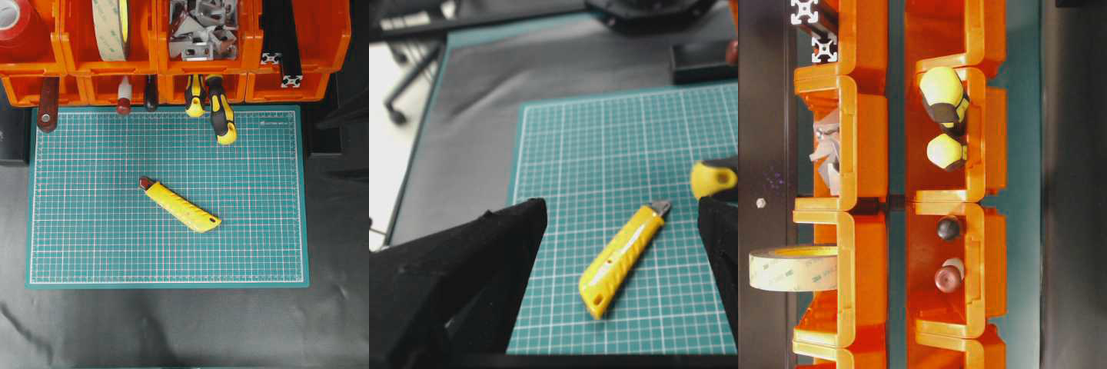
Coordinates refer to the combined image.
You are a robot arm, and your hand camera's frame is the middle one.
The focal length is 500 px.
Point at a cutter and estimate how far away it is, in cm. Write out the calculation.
Position in the image: (623, 261)
Edges: (608, 244), (635, 262)
Apparent size = sqrt((635 - 608)**2 + (262 - 244)**2) = 32 px
Actual size ~ 3.1 cm
Distance from the camera = focal length * actual size / apparent size = 500 * 3.1 / 32 = 48.4 cm
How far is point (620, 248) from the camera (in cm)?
46.1
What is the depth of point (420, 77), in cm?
191.8
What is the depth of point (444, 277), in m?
0.085
